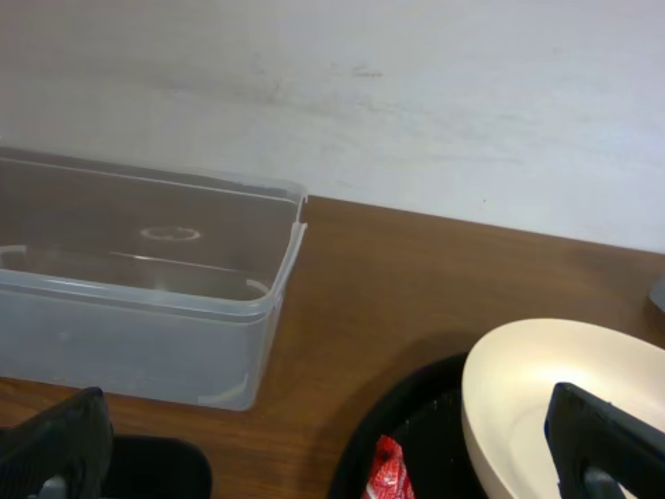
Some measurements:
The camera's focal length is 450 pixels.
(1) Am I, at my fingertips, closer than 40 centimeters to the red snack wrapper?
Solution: yes
